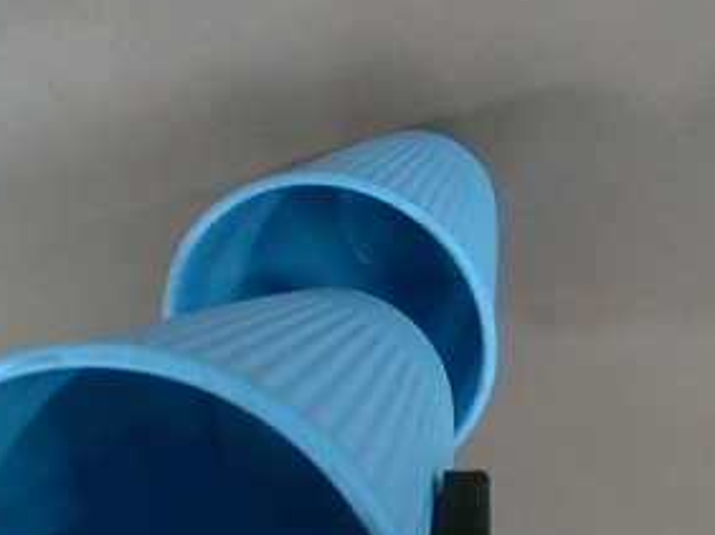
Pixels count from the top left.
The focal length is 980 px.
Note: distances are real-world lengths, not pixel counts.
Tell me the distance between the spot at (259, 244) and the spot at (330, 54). approximately 0.068m
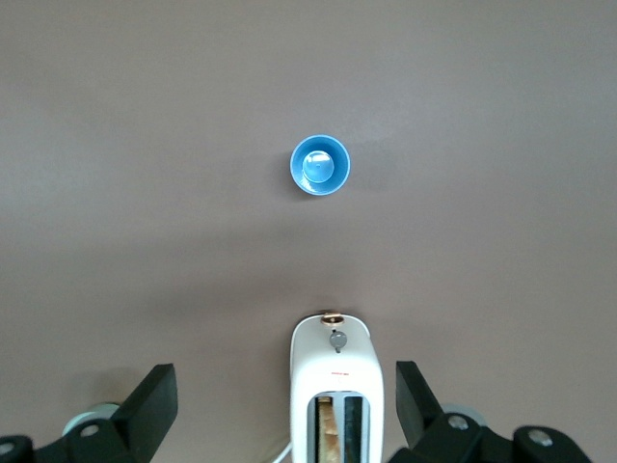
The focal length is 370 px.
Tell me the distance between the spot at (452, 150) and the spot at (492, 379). approximately 0.424m
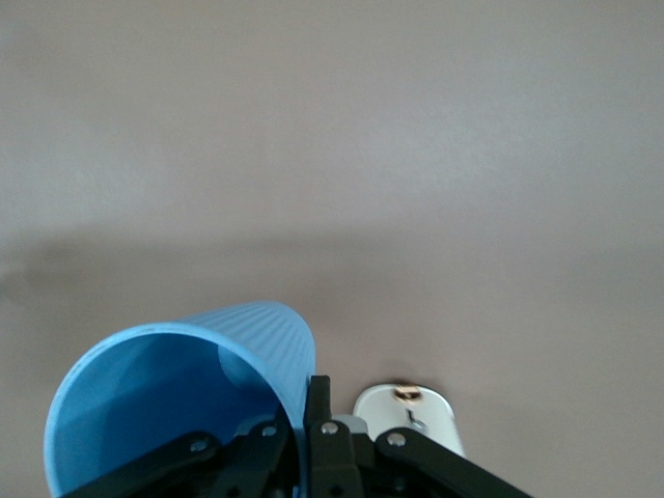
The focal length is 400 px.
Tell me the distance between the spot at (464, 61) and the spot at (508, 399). approximately 0.457m
